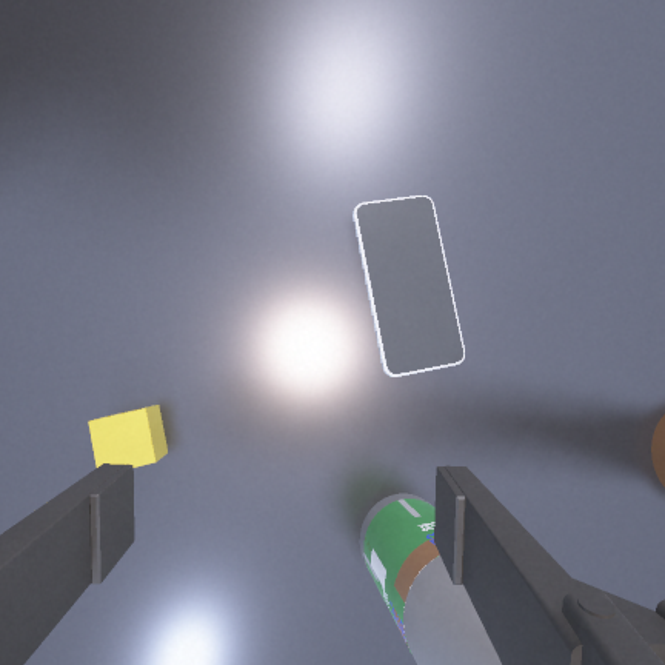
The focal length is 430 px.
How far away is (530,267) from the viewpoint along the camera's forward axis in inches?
15.20

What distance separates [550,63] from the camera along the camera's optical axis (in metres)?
0.409

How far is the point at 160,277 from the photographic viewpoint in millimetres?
338

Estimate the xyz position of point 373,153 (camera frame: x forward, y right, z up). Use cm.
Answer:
(37.4, 3.5, 15.6)

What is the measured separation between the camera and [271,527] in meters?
0.333

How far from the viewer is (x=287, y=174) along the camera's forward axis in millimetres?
361

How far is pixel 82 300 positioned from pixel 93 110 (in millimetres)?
153

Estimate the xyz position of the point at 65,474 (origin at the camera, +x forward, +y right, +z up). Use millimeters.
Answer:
(316, -194, -103)

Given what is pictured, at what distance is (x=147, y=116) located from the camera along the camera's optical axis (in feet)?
1.142

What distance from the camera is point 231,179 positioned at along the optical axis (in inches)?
13.92

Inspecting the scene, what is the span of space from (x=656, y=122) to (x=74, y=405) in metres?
0.576

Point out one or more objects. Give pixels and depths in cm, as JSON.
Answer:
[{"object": "block", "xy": [130, 437], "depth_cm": 29.0}, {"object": "bottle", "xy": [439, 616], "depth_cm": 20.8}, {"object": "phone", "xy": [408, 285], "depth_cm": 35.9}]

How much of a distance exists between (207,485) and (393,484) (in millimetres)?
145

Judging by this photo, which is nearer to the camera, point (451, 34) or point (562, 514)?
point (562, 514)

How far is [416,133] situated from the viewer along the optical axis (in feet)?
1.253

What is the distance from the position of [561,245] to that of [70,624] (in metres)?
0.491

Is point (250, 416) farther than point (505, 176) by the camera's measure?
No

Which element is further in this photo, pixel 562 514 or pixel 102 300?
pixel 562 514
